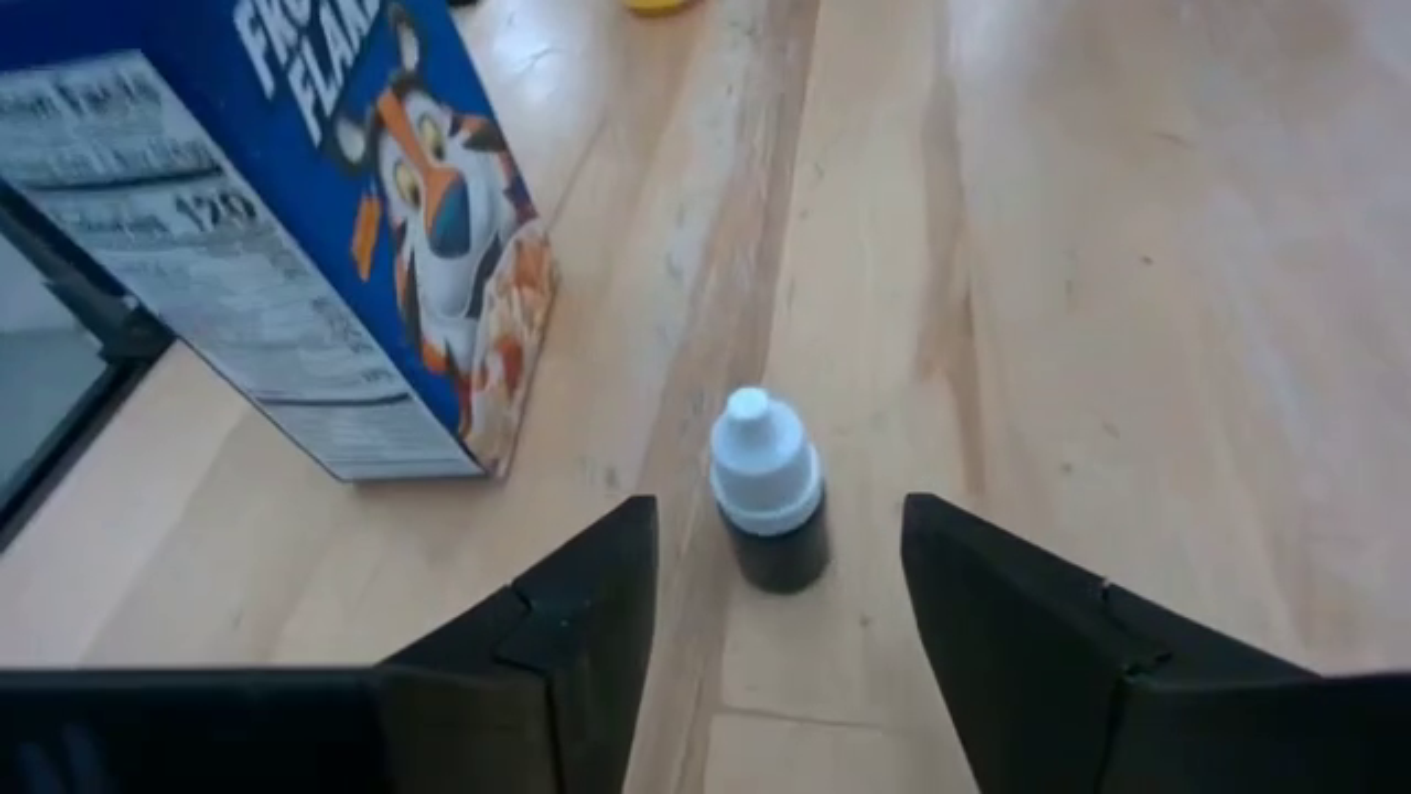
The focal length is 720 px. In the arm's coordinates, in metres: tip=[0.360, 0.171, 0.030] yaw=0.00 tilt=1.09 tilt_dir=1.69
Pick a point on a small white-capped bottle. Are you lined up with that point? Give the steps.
Small white-capped bottle: pixel (768, 490)
Spot straight below the gripper: (778, 524)
Error right in the image ≈ -0.001 m
Error up in the image ≈ 0.003 m
Image right, in the arm's axes = (cos(yaw), sin(yaw)) = (cos(0.00), sin(0.00)) = (1.000, 0.000)
Image up, in the arm's axes = (-sin(yaw), cos(yaw)) = (0.000, 1.000)
Move = error right × image right + error up × image up = -0.001 × (1.000, 0.000) + 0.003 × (0.000, 1.000) = (-0.001, 0.003) m
Target = tip + move = (0.360, 0.171) + (-0.001, 0.003) = (0.359, 0.174) m
Length of the move = √((-0.001)² + 0.003²) = 0.003 m
Lined up (within 0.02 m)? 0.003 < 0.02, so yes
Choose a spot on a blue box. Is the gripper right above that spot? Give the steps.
Blue box: pixel (309, 243)
Spot straight below the gripper: (778, 524)
Error right in the image ≈ -0.062 m
Error up in the image ≈ 0.030 m
Image right, in the arm's axes = (cos(yaw), sin(yaw)) = (cos(0.00), sin(0.00)) = (1.000, 0.000)
Image up, in the arm's axes = (-sin(yaw), cos(yaw)) = (0.000, 1.000)
Move = error right × image right + error up × image up = -0.062 × (1.000, 0.000) + 0.030 × (0.000, 1.000) = (-0.062, 0.030) m
Target = tip + move = (0.360, 0.171) + (-0.062, 0.030) = (0.298, 0.201) m
Length of the move = √((-0.062)² + 0.030²) = 0.069 m
Lined up (within 0.02 m)? 0.069 ≥ 0.02, so no
